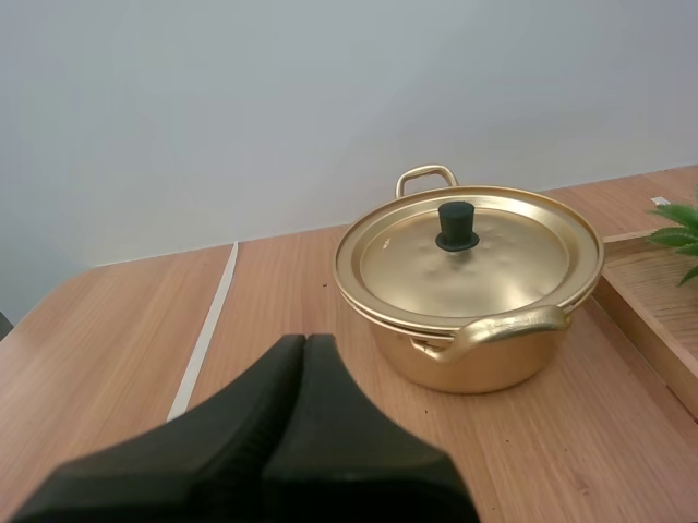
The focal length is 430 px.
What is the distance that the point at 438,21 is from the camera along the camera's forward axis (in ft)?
1.293

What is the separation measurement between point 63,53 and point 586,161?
54.5 cm

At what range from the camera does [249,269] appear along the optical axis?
0.451 meters

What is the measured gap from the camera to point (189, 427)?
0.069 metres

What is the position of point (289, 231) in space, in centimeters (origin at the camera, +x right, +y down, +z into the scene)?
(-8.0, -3.4, 50.5)

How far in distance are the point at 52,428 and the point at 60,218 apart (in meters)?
0.274

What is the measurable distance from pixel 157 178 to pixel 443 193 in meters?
0.313

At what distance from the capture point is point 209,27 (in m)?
0.389

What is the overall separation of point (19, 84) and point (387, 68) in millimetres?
357

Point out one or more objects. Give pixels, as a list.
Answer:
- pot (474, 316)

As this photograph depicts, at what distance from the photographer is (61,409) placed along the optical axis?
32.0cm

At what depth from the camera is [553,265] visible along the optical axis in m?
0.253

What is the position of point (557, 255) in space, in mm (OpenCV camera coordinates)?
(124, -3, 261)

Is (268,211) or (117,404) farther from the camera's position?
(268,211)

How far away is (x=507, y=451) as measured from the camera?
0.234 meters

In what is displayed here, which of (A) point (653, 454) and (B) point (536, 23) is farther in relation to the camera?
(B) point (536, 23)

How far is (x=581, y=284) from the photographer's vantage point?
23.1cm

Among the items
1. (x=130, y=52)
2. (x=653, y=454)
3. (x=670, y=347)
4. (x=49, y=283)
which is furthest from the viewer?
(x=49, y=283)
